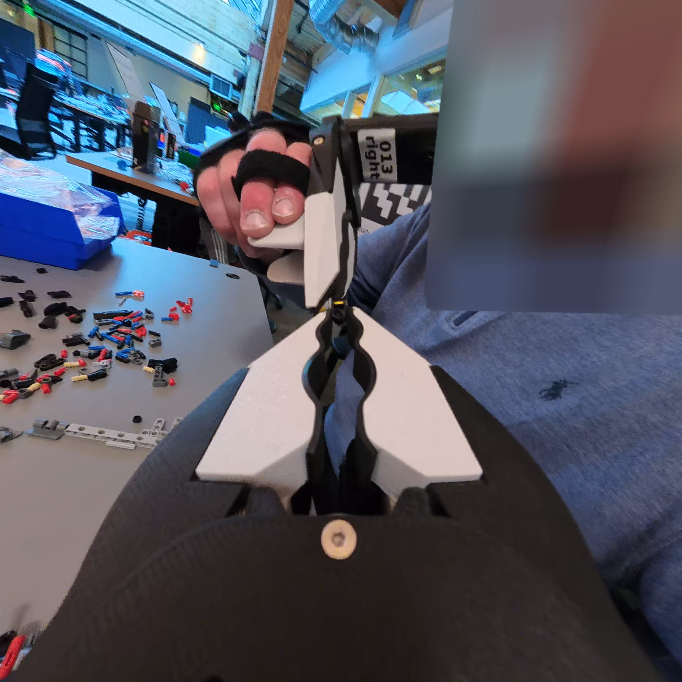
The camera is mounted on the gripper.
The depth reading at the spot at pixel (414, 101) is 11.2 feet.
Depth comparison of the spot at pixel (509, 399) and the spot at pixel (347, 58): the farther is the spot at pixel (347, 58).
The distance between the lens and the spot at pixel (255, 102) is 11.0 feet.
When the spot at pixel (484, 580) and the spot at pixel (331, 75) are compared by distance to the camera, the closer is the spot at pixel (484, 580).
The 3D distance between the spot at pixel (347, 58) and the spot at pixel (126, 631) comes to 20.3 feet.
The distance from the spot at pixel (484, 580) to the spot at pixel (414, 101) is 14.8 feet.
